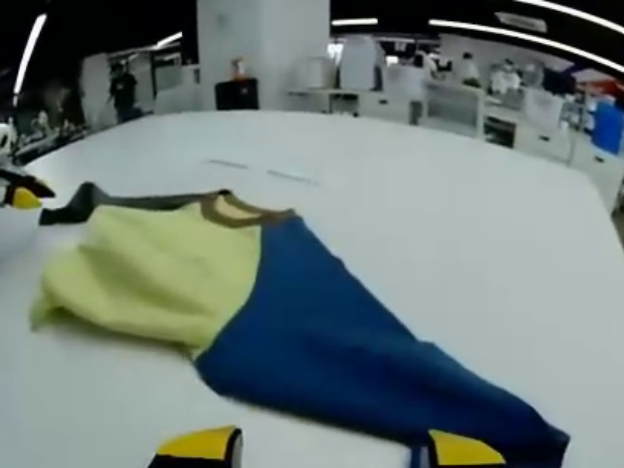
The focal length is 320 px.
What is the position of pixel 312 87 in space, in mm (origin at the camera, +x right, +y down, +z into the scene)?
(0, -1273, 2618)

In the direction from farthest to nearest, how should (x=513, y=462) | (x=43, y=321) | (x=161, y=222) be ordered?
(x=161, y=222) > (x=43, y=321) > (x=513, y=462)

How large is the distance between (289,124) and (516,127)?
1.64 metres

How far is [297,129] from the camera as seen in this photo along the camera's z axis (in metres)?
0.86

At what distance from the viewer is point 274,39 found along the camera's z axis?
2663mm

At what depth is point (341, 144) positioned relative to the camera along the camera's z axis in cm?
68.3

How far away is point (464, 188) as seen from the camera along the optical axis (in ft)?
1.50

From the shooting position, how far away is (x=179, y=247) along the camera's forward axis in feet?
0.98

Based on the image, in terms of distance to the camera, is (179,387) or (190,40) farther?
(190,40)

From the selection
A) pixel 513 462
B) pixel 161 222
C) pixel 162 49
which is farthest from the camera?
pixel 162 49

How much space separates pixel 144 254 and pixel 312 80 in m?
2.71

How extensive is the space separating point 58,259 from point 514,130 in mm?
2356

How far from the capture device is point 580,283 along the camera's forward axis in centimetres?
24.9

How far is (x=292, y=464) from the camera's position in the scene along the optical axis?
5.13 inches

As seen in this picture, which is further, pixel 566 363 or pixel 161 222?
pixel 161 222

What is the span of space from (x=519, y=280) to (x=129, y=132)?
4.861ft

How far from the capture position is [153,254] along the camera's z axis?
0.26m

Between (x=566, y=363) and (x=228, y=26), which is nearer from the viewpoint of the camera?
(x=566, y=363)

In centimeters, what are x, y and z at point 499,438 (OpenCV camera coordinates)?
(9.8, 10.2, 12.2)

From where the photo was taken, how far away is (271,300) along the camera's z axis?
0.23 meters

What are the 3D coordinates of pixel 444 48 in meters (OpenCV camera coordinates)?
(2.458, -3.690, 5.173)

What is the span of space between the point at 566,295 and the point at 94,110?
6.19 metres

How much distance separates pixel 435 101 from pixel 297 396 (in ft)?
7.39
